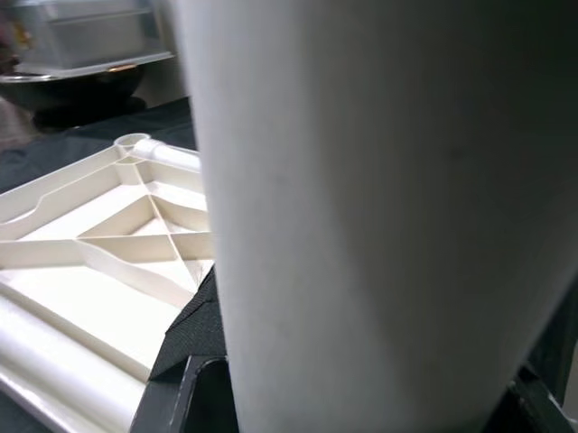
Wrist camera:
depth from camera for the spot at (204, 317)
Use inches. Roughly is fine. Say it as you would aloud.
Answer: Three inches.
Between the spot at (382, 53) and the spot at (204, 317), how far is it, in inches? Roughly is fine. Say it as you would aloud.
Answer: Two inches.
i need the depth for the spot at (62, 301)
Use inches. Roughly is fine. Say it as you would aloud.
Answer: Eleven inches.
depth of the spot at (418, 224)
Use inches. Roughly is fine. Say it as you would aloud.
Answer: Two inches.
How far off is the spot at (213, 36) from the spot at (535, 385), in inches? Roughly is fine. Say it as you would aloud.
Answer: Three inches.
